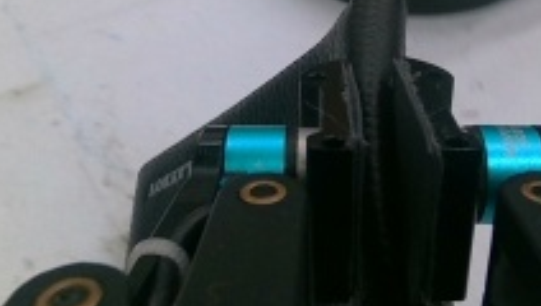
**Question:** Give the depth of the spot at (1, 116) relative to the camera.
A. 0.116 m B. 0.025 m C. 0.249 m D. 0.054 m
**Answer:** C. 0.249 m

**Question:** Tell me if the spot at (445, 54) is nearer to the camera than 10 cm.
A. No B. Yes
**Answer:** A. No

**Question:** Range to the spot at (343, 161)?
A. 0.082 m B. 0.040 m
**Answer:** A. 0.082 m

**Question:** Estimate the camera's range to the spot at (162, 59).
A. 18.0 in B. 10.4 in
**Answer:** B. 10.4 in

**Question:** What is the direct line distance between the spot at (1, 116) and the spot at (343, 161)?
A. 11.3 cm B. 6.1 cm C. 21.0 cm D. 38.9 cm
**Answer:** C. 21.0 cm

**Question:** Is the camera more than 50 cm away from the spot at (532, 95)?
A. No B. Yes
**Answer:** A. No

